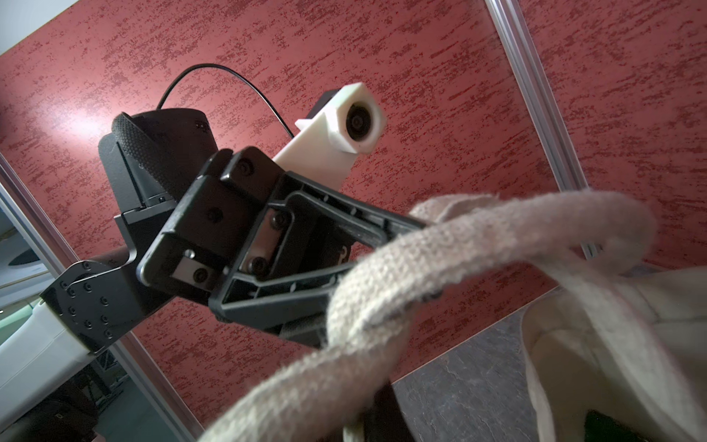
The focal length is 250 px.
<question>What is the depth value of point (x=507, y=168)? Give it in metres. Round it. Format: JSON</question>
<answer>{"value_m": 0.55}</answer>
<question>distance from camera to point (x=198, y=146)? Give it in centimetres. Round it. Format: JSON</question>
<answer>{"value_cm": 17}</answer>
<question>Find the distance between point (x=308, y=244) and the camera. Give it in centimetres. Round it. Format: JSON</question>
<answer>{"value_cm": 12}</answer>
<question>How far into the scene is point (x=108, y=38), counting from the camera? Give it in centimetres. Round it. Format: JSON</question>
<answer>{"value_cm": 47}</answer>
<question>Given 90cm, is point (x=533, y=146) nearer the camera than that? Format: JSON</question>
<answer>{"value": true}</answer>
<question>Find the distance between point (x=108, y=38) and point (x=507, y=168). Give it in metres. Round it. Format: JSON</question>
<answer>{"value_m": 0.84}</answer>
